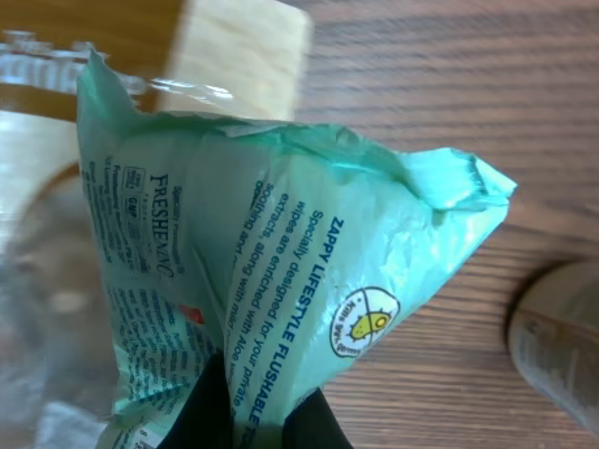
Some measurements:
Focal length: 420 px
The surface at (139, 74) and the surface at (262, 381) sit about 10.9 cm from each other.
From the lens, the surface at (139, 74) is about 13.5 cm away.
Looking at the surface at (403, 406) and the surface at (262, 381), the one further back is the surface at (403, 406).
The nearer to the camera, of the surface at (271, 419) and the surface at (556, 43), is the surface at (271, 419).
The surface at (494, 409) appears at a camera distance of 22.0 cm.
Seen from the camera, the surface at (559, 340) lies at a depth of 17.8 cm.
